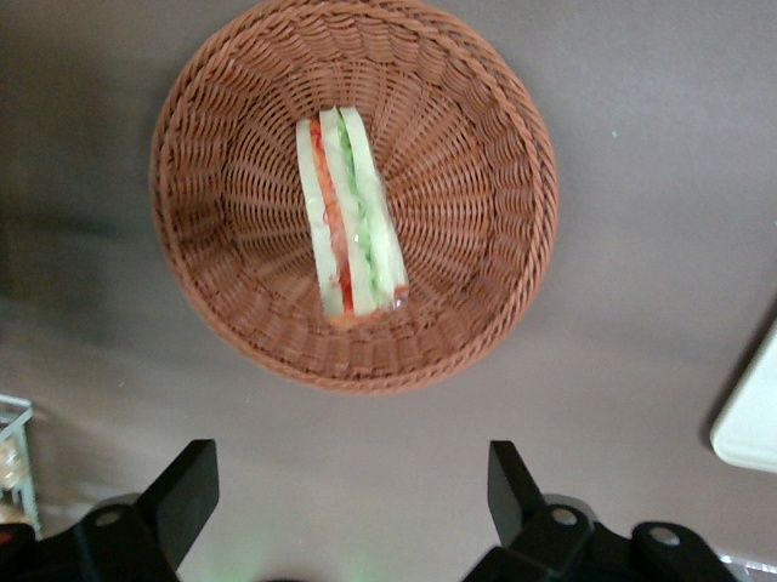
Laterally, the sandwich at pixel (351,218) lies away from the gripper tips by 0.013 meters left.
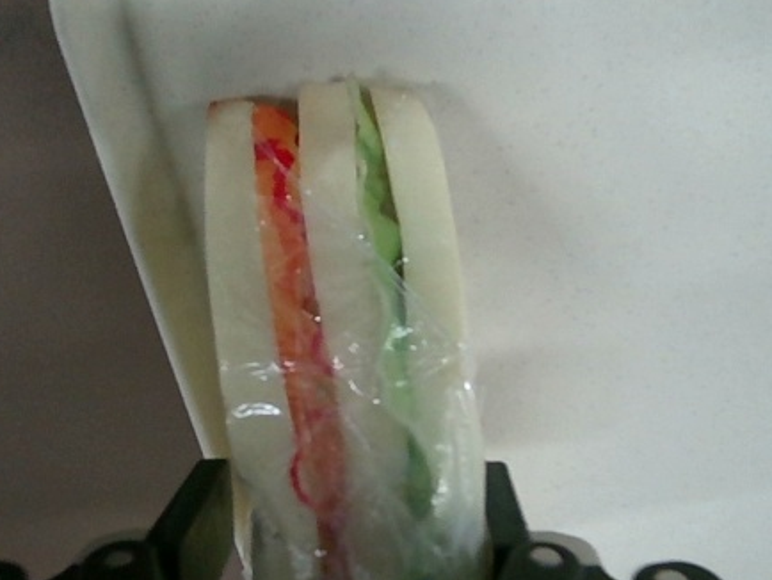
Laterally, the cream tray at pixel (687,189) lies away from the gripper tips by 0.082 meters right.
